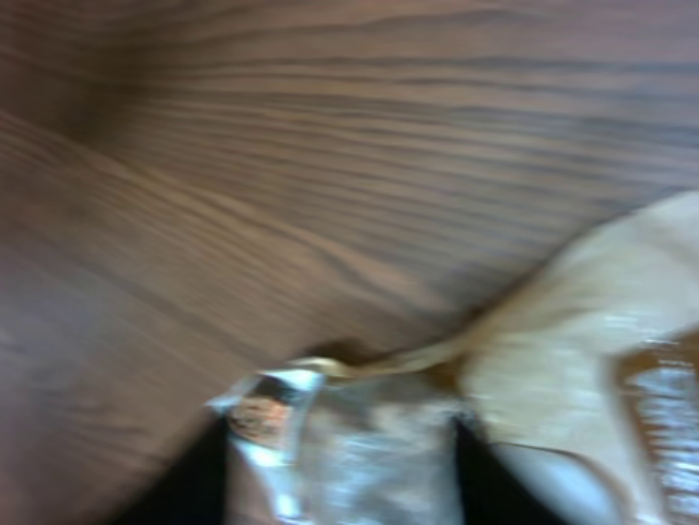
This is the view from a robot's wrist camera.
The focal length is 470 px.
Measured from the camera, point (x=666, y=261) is 17.6 centimeters away.
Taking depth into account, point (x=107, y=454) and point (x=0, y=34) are 30.8 centimeters apart.
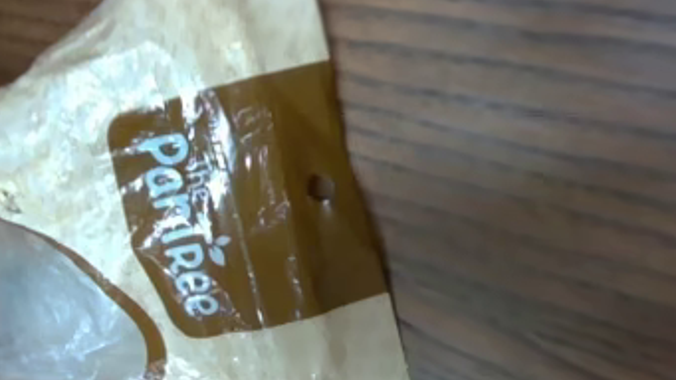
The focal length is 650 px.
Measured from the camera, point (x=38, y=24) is 21.2 centimeters away.
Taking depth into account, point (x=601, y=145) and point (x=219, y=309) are 11.0 centimeters apart.
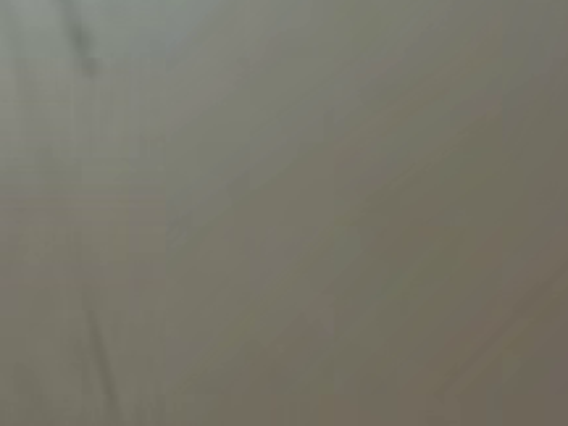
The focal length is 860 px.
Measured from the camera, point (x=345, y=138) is 64.5 centimeters away.
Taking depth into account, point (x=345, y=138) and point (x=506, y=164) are 11.5 centimeters apart.
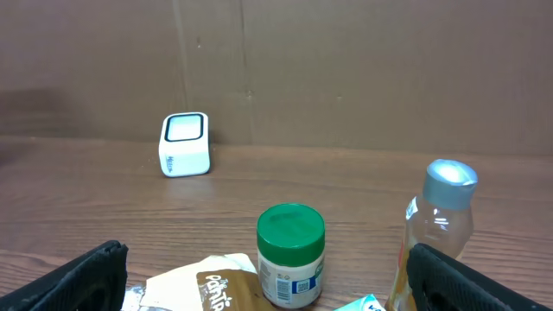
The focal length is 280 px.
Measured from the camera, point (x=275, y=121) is 62.2 centimeters away.
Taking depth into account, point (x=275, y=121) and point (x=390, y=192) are 28.6 centimeters apart.
